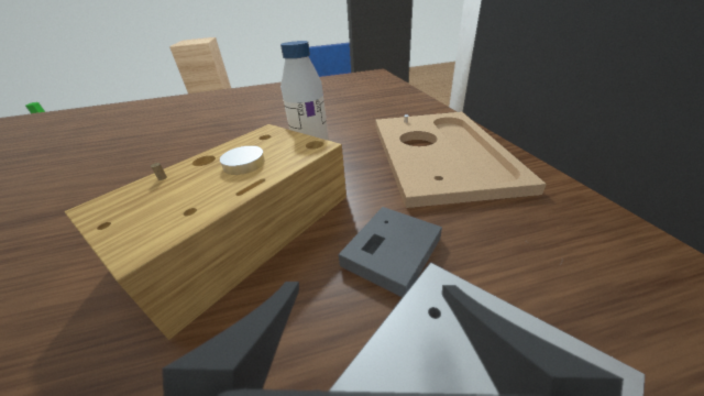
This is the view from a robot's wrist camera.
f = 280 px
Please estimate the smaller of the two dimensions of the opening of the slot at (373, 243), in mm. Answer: Approx. 11 millimeters
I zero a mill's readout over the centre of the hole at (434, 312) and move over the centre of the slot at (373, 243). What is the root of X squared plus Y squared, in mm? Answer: Approx. 73 millimeters
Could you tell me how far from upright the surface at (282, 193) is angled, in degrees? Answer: Approx. 0°
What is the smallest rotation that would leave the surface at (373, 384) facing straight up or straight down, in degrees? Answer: Approx. 0°
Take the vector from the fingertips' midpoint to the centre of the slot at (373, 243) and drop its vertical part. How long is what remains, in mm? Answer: Approx. 70 millimeters
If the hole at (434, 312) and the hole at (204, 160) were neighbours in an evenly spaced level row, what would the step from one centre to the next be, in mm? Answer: Approx. 227 millimeters
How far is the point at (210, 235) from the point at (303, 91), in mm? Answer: Approx. 190 millimeters
